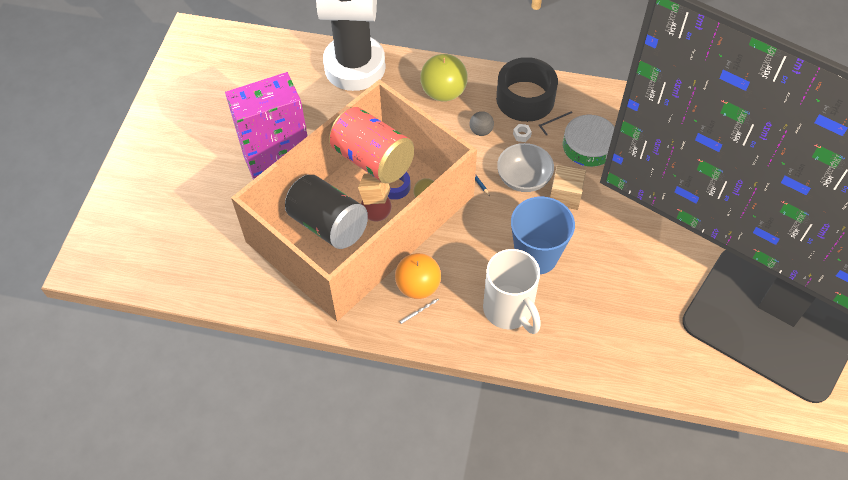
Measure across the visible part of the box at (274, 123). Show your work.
Physical span ≈ 10.2 cm
Endpoints: (238, 135), (303, 114)
Apparent span = sqrt((303 - 238)^2 + (135 - 114)^2) = 68 px
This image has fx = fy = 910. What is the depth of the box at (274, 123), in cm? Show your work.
Depth = focal length * physical span / apparent span = 910 * 10.2 / 68 = 136.5 cm
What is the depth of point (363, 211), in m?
1.339
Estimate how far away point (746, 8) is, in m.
2.714
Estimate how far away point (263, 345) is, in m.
2.148
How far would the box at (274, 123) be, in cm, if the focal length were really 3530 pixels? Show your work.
Depth = focal length * physical span / apparent span = 3530 * 10.2 / 68 = 529.5 cm
